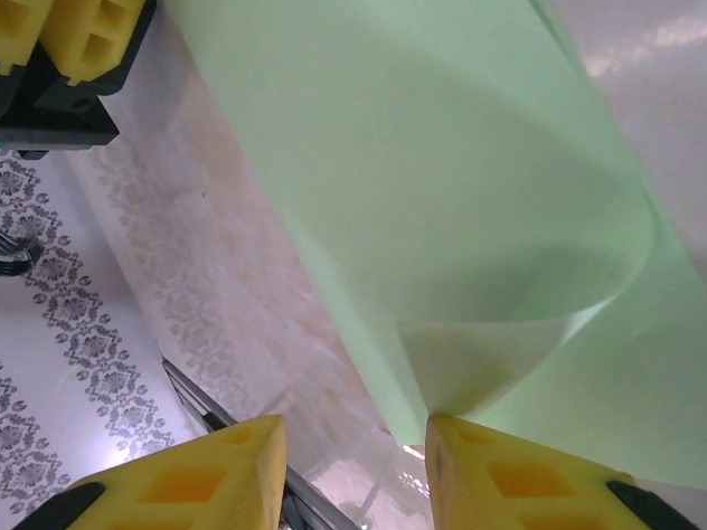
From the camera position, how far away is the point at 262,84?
119mm

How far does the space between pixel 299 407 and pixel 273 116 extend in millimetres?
144

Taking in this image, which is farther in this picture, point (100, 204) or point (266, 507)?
point (100, 204)

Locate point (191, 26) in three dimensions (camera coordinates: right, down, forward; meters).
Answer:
(-0.050, -0.074, 0.136)

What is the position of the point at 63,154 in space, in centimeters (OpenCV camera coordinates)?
(-38.0, -14.4, 57.2)

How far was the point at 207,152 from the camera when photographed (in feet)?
0.557

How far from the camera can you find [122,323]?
2.034ft

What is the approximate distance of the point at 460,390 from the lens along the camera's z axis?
0.346 feet

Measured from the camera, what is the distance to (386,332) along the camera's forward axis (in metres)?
0.121

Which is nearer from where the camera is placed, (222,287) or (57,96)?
(57,96)

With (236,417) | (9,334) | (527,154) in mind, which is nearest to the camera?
(527,154)

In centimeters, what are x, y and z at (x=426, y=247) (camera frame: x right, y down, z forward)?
(1.6, -0.4, 9.4)

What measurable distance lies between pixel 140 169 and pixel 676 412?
0.282 m

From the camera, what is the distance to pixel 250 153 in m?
0.142

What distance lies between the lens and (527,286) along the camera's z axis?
0.078 meters

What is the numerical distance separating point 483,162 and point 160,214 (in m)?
0.246

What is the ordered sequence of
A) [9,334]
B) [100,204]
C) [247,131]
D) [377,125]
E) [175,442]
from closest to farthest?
[377,125] → [247,131] → [100,204] → [9,334] → [175,442]

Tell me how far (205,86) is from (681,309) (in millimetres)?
144

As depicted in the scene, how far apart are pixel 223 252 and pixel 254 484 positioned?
15.2cm

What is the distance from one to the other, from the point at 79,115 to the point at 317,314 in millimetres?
111

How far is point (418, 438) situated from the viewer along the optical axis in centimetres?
13.2

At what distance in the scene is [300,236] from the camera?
138 mm
